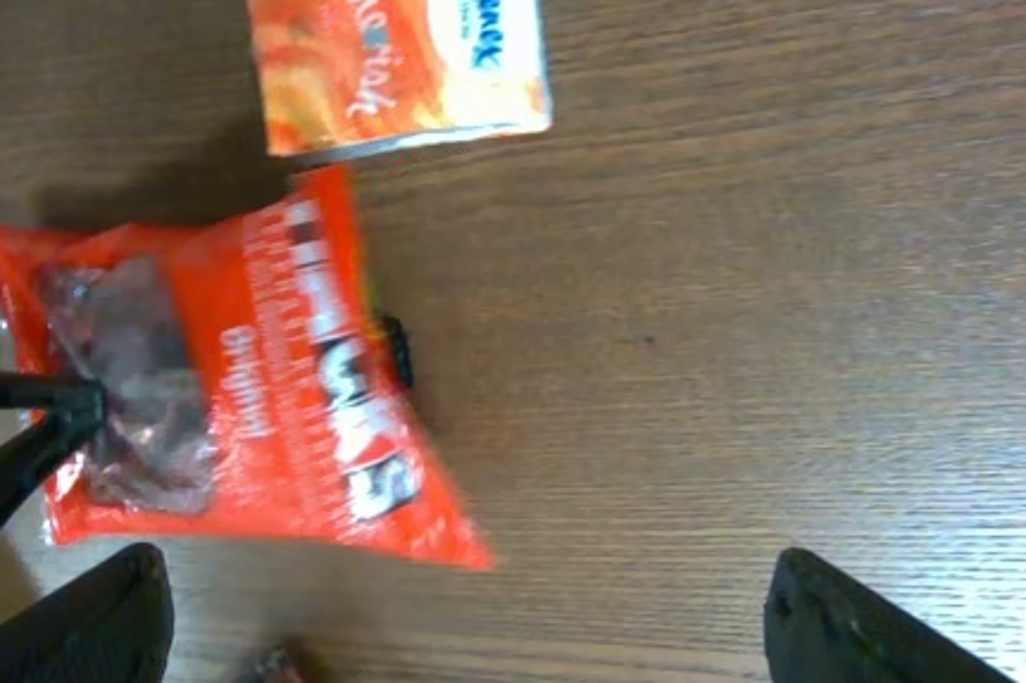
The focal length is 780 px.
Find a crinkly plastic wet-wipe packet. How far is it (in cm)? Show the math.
Pixel: (393, 13)
Edges: (255, 56), (540, 13)
Apparent span = √((540 - 255)² + (56 - 13)²) = 288 px
True span ≈ 7.6 cm
Distance from the camera = focal length × true span / apparent span = 780 × 7.6 / 288 = 20.6 cm
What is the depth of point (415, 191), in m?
0.229
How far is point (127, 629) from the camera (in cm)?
8.3
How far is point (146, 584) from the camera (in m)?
0.088
